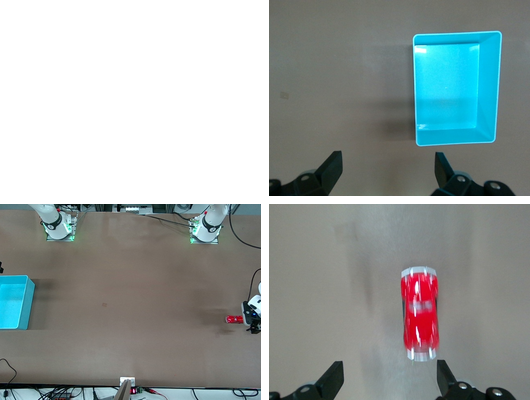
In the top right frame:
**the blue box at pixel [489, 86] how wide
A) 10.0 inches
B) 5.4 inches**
A) 10.0 inches

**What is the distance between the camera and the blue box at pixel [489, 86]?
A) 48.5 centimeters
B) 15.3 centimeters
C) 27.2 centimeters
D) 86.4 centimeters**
A) 48.5 centimeters

